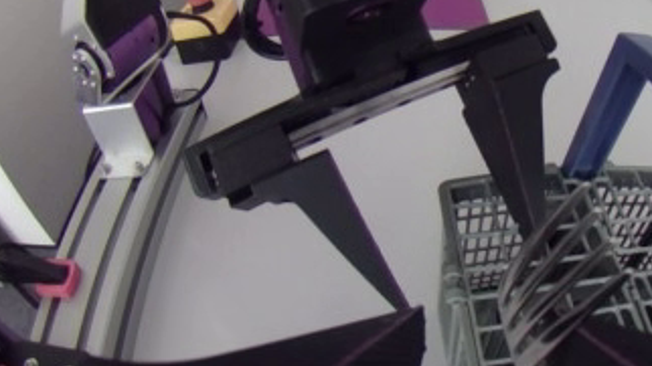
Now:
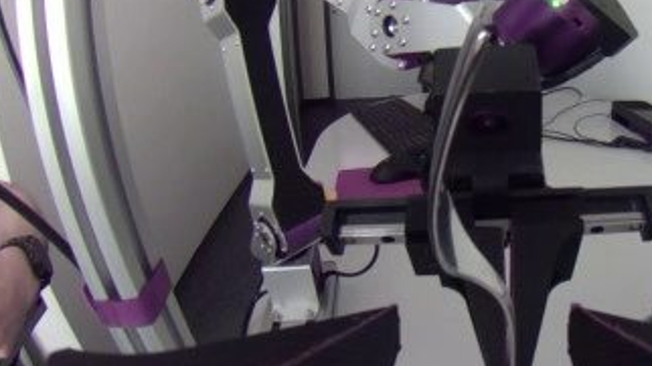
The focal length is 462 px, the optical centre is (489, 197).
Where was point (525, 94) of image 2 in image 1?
moved
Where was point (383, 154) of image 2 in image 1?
out of view
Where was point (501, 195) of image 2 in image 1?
moved
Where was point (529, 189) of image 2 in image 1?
moved
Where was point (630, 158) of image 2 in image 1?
out of view
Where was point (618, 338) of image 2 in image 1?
on the gripper
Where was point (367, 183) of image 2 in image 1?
out of view
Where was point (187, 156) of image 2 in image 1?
out of view
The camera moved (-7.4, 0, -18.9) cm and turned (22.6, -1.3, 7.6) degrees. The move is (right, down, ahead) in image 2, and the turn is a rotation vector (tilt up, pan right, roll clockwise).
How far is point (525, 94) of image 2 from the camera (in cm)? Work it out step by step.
Match in image 1: it moved, so can't triangulate
Depth by eye ≈ 17.1 cm
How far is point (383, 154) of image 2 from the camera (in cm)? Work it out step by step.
Match in image 1: out of view, so can't triangulate
Depth by eye ≈ 105.3 cm
